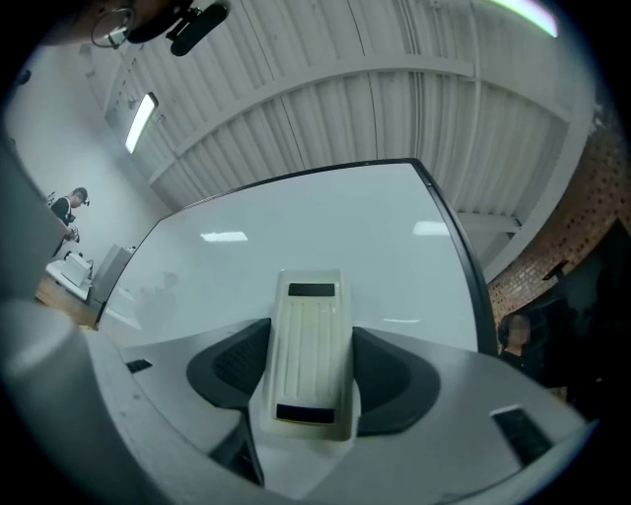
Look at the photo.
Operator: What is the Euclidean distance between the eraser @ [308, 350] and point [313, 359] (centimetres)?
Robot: 0.6 centimetres
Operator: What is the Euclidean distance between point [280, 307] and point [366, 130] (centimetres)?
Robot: 133.2 centimetres
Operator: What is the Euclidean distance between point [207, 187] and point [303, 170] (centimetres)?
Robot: 140.1 centimetres
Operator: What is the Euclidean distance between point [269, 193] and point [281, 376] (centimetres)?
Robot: 27.0 centimetres
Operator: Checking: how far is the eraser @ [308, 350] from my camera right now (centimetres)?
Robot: 8.2 centimetres
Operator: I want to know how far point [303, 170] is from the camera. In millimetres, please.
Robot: 1314 millimetres
